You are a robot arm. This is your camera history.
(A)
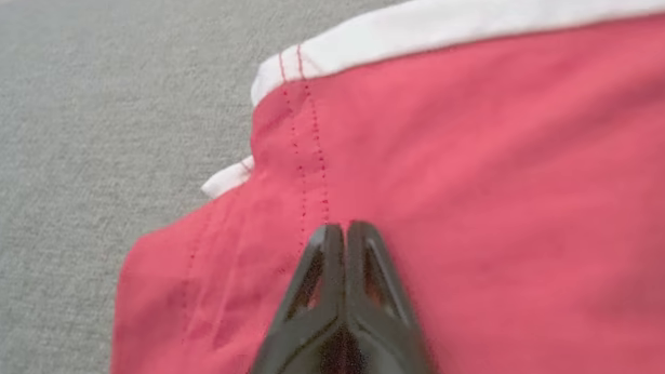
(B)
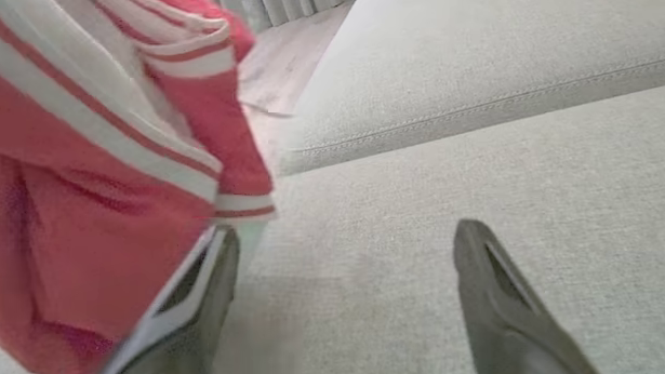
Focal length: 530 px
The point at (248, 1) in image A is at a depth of 22.8 centimeters.
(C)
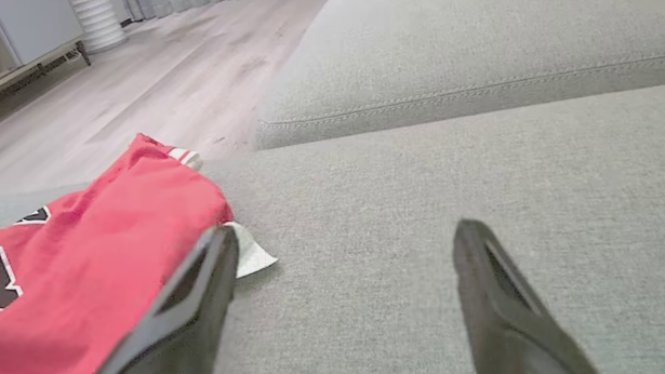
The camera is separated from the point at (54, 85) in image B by 15.4 centimeters.
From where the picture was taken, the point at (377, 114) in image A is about 13.5 centimeters away.
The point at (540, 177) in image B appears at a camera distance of 30.7 centimeters.
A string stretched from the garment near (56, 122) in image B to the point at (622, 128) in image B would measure 31.7 centimeters.
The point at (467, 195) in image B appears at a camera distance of 31.8 centimeters.
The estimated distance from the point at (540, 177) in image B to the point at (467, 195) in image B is 4.2 centimeters.
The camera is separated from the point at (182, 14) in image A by 23.9 centimeters.
